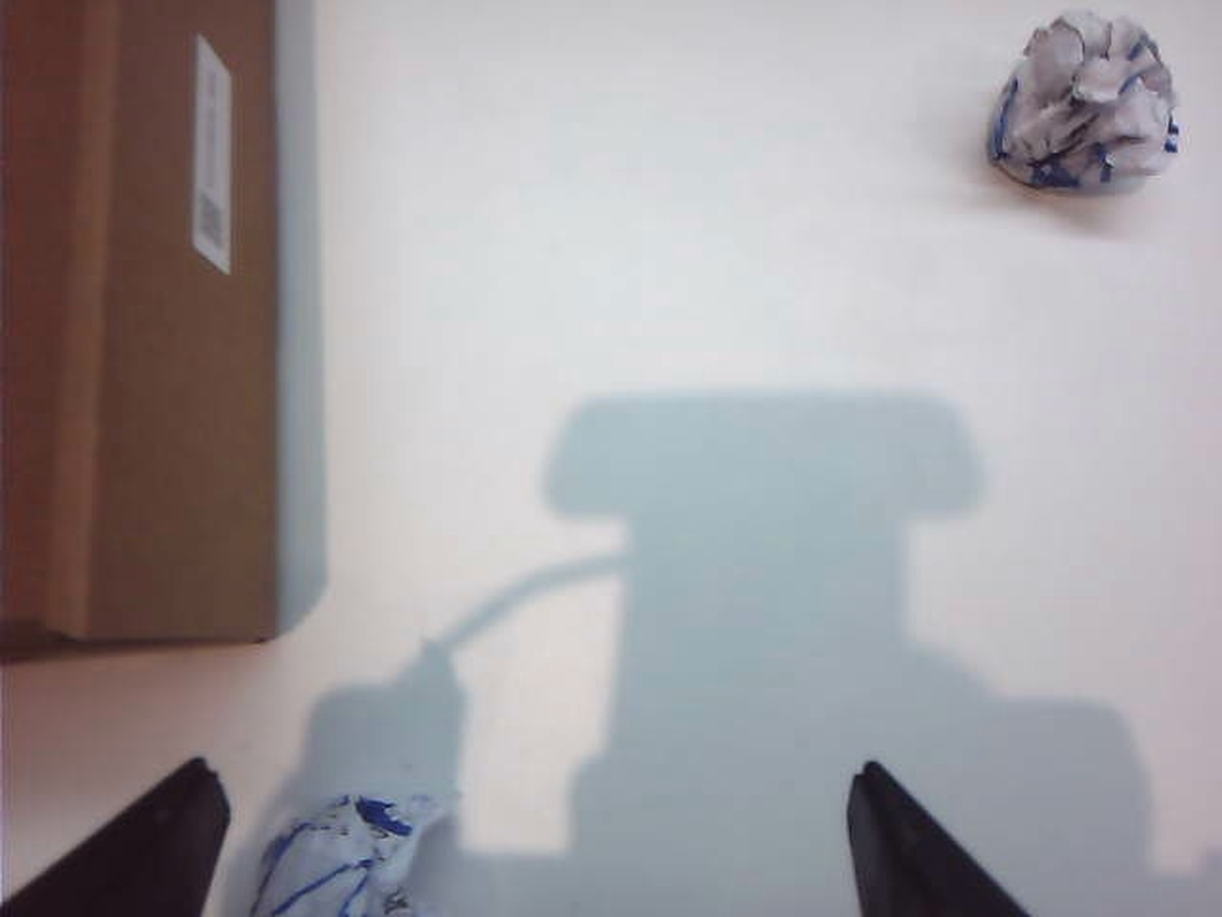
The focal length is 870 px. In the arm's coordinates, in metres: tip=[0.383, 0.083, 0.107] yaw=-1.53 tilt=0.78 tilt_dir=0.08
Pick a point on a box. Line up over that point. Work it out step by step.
Box: pixel (138, 405)
Going straight down, the gripper lands at: (593, 736)
Offset right in the image ≈ -0.065 m
Offset up in the image ≈ 0.050 m
Image right, in the arm's axes = (cos(yaw), sin(yaw)) = (cos(-1.53), sin(-1.53)) = (0.041, -0.999)
Image up, in the arm's axes = (-sin(yaw), cos(yaw)) = (0.999, 0.041)
Move = offset right × image right + offset up × image up = -0.065 × (0.041, -0.999) + 0.050 × (0.999, 0.041) = (0.047, 0.067) m
Target = tip + move = (0.383, 0.083) + (0.047, 0.067) = (0.430, 0.150) m
Distance to move = √(0.047² + 0.067²) = 0.082 m
Already lined up (within 0.02 m)? 0.082 ≥ 0.02, so no
